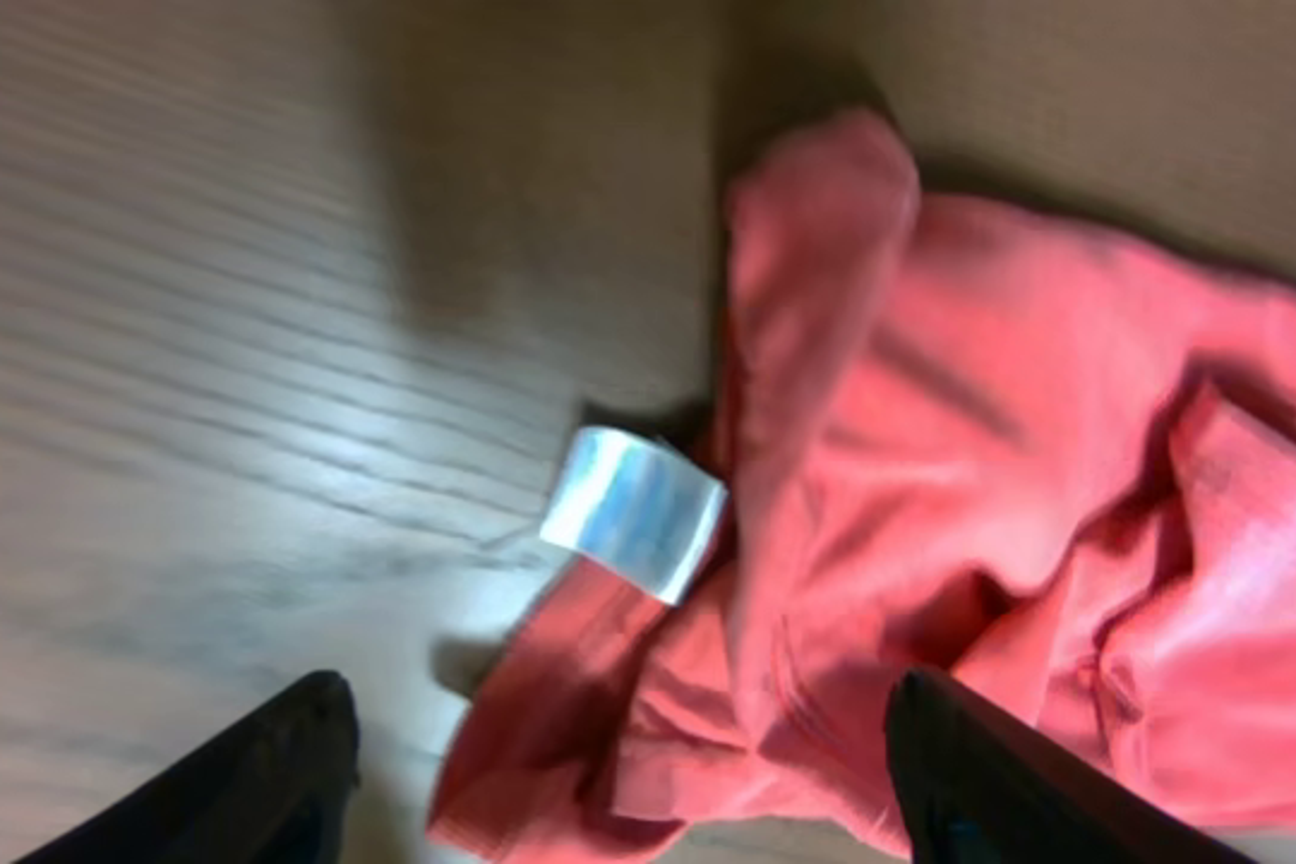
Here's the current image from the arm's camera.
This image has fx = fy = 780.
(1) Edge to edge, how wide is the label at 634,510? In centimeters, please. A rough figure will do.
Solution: 4 centimeters.
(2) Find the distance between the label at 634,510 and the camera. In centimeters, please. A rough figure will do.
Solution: 18 centimeters.
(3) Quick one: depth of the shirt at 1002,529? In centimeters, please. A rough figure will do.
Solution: 17 centimeters.
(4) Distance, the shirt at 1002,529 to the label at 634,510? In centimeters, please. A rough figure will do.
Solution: 8 centimeters.
